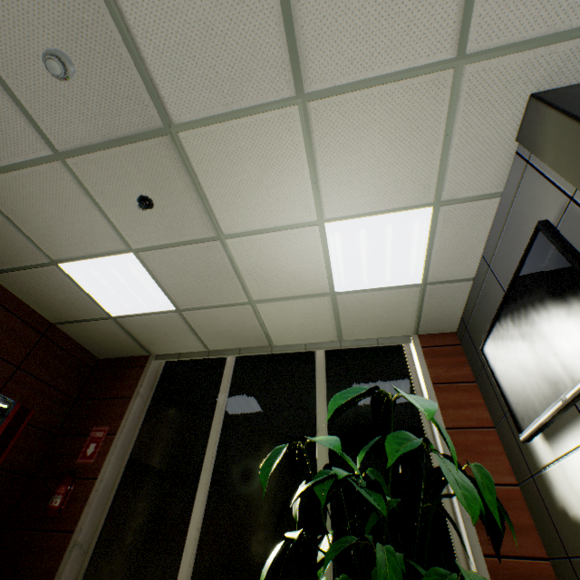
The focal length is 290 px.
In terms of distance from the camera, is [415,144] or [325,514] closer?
[415,144]

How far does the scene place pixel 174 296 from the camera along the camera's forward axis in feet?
11.7

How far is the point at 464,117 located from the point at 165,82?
2.06 m

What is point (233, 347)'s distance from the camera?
4.36 metres

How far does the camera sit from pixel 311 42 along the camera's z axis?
5.80ft

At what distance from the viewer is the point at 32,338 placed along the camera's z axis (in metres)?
3.87

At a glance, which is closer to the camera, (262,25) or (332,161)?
(262,25)

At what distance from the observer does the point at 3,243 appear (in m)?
3.08

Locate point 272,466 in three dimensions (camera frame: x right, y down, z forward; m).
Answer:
(-0.15, 1.45, 2.38)

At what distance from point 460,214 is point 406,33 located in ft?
4.76

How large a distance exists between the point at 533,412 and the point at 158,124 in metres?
3.48

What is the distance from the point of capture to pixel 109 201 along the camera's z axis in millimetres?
2646

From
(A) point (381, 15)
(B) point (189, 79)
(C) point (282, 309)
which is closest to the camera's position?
(A) point (381, 15)

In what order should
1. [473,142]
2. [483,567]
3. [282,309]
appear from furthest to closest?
[282,309] → [483,567] → [473,142]

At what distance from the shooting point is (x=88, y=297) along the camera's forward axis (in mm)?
3674

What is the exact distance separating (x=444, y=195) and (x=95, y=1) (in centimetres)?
269

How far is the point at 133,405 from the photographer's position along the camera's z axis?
4.09m

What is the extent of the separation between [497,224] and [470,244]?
0.30 m

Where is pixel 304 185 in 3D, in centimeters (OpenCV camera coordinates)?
(12, -88, 244)

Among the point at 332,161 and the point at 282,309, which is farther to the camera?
the point at 282,309

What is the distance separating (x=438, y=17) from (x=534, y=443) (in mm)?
3089

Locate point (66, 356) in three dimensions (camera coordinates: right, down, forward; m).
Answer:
(-3.32, 0.99, 4.31)

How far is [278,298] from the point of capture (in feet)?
11.5
